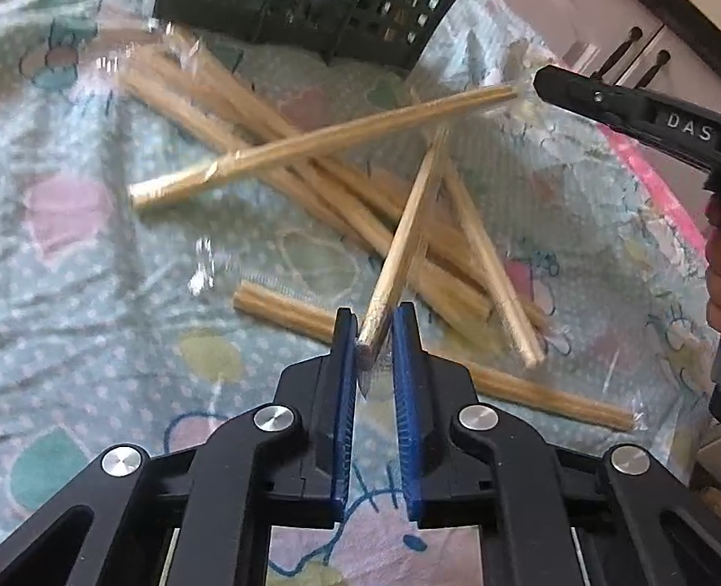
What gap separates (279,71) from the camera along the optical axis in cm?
23.5

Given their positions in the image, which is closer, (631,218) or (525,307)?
(525,307)

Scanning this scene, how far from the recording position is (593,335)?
23.9 cm

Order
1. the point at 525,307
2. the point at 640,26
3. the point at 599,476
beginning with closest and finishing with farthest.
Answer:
the point at 599,476
the point at 525,307
the point at 640,26

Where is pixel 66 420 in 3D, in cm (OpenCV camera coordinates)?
(-7.8, 3.7, 11.2)

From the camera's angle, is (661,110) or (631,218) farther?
(631,218)

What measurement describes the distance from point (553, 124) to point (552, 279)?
0.199m

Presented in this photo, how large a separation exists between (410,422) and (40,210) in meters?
0.134

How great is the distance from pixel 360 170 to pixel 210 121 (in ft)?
0.237

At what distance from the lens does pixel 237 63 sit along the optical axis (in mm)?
224

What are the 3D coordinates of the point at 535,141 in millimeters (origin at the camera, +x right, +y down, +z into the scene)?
(132, -110, 339)

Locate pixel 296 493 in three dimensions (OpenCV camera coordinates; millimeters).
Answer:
(-10, 31, 70)

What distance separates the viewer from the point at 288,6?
23.3 centimetres

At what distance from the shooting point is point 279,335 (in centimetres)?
15.9

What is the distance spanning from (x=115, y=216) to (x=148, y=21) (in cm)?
12.7

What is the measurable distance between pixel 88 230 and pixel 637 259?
1.101ft

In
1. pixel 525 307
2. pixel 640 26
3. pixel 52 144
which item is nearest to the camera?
pixel 52 144

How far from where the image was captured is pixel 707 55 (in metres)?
0.545

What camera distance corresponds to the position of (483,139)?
299 mm

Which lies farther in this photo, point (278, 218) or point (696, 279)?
point (696, 279)

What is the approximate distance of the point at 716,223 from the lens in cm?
18.3

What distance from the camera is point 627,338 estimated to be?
0.828ft

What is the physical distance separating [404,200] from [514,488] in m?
0.170
